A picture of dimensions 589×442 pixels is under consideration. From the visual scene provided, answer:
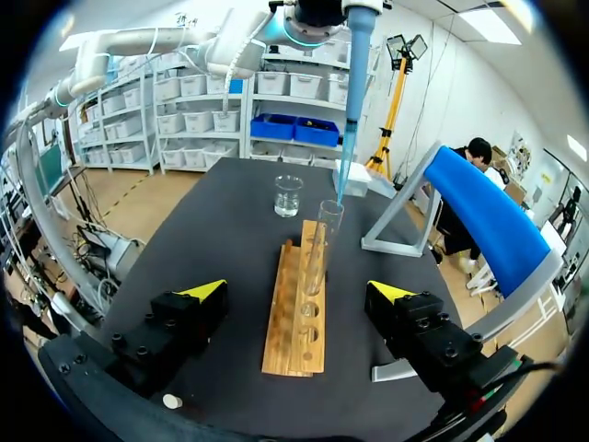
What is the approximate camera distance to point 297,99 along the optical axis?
1559 millimetres

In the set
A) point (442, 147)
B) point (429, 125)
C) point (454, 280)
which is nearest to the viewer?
point (442, 147)

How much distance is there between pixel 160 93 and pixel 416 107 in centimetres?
300.3

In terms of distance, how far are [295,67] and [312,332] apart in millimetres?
2251

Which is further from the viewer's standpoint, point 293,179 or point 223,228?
point 293,179

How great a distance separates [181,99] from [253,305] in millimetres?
2158

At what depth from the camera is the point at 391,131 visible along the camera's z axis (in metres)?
1.670

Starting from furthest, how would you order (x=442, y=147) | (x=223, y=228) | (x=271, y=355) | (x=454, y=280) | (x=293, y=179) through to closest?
(x=454, y=280) > (x=293, y=179) > (x=223, y=228) > (x=442, y=147) > (x=271, y=355)

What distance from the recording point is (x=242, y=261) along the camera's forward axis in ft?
1.156

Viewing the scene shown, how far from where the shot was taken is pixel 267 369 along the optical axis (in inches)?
7.54

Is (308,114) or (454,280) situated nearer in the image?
(454,280)

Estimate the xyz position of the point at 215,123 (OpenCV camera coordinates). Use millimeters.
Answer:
(-874, -966, 1760)

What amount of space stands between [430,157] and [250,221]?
403 millimetres

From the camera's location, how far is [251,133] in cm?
175.6

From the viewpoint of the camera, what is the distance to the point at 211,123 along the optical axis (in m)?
1.839

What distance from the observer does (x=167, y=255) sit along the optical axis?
323mm

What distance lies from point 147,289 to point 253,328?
0.684 feet

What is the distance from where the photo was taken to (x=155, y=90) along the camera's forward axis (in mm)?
1349

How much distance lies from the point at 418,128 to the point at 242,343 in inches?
108.47

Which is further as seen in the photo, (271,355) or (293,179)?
(293,179)

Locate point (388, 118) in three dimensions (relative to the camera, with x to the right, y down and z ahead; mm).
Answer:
(829, -890, 1487)

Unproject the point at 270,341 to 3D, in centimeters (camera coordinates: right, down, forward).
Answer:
(-3.9, 17.5, 22.7)

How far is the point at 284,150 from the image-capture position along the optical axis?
206.2cm
